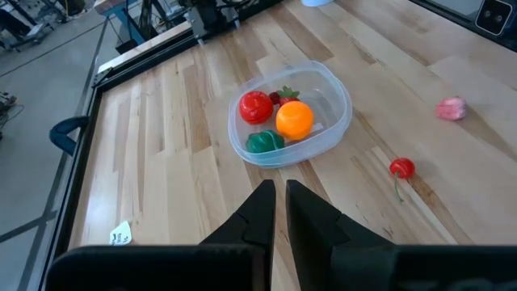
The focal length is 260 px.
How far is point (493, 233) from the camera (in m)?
0.243
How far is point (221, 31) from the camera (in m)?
0.671
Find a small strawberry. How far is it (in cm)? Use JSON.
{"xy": [284, 95], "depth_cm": 42.6}
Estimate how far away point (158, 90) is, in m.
0.608
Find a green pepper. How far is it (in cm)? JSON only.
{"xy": [264, 141], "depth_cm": 35.6}
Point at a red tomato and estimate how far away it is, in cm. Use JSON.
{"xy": [254, 107], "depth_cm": 39.9}
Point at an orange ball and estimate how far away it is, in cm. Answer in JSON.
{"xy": [294, 119], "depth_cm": 35.3}
